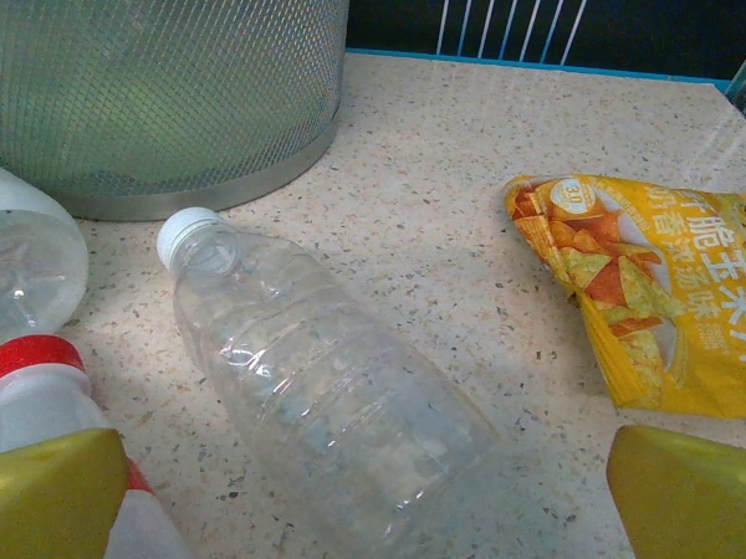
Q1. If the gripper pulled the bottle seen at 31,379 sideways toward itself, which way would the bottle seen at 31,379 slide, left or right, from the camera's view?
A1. right

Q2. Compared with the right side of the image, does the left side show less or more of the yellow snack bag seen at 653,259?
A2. less

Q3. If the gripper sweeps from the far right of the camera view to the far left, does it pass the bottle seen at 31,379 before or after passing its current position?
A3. after

